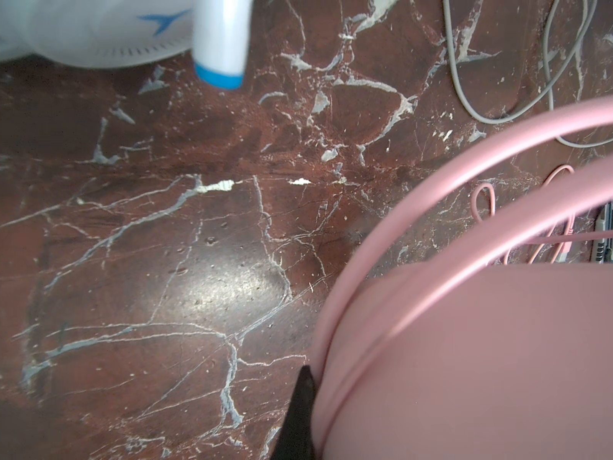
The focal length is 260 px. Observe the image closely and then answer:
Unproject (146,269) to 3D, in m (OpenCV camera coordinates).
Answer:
(-0.093, 0.022, 0.157)

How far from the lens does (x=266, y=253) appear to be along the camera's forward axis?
0.184 m

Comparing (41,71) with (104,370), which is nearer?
(41,71)

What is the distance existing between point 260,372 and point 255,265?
0.089 meters

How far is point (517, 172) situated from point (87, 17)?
1.187ft

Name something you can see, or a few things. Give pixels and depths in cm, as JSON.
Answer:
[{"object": "springy headband", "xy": [470, 159], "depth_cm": 5.8}]

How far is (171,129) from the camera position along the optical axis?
142 millimetres

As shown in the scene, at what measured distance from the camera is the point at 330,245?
0.668 ft

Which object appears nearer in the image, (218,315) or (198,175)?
(198,175)

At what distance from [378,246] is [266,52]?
135mm

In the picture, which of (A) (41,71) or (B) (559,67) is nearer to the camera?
(A) (41,71)

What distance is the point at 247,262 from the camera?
180 millimetres

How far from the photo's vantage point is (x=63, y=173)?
0.130 m

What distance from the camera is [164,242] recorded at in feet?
0.512

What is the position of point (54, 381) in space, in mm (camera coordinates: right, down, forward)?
(-143, 81, 154)

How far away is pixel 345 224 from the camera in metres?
0.204

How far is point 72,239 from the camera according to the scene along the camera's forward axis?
0.139 m

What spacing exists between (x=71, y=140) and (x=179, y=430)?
191 mm
